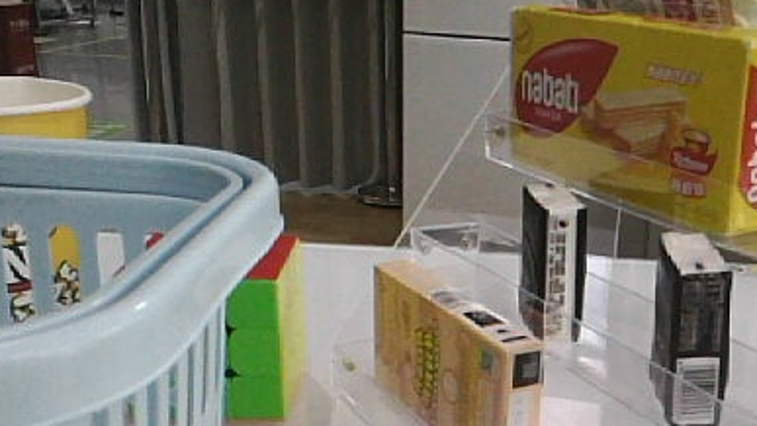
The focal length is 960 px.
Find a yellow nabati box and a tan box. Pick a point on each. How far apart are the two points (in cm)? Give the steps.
Yellow nabati box: at (667, 116), depth ≈ 47.4 cm
Tan box: at (454, 362), depth ≈ 51.6 cm
Gap across the image ≈ 16.2 cm
Depth gap = 51.6 − 47.4 = 4.2 cm
Total distance = √(gap across the image² + depth gap²) = √(16.2² + 4.2²) = 16.7 cm
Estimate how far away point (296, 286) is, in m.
0.601
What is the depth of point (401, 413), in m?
0.584
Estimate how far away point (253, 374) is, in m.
0.559
